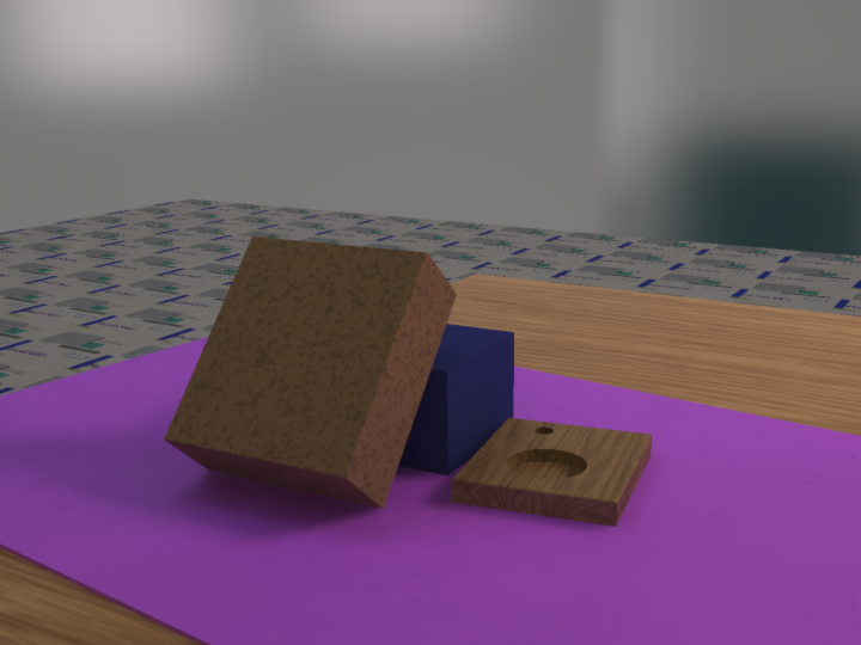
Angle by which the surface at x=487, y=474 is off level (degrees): 0 deg
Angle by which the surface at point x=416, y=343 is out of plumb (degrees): 0 deg
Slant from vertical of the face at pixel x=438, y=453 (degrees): 0 deg
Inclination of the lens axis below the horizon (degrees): 15 deg
